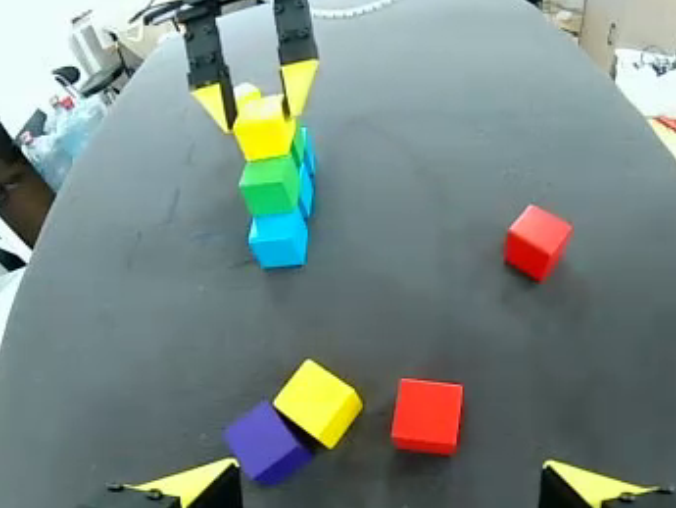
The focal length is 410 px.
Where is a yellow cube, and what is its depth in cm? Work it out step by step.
Position in the image: (320, 405)
Edge pixels: (300, 428), (336, 379)
Span in the image = √((336 - 300)² + (428 - 379)²) = 61 px
Real span ≈ 3.0 cm
Depth = focal length × real span / span in the image = 410 × 3.0 / 61 = 20.2 cm
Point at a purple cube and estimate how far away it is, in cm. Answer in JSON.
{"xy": [259, 436], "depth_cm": 18.9}
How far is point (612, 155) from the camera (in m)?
0.30
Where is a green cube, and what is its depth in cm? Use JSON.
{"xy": [267, 181], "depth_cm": 23.5}
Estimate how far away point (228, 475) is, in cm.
9.4
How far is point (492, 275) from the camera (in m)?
0.26
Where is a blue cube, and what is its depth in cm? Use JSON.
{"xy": [277, 238], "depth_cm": 25.1}
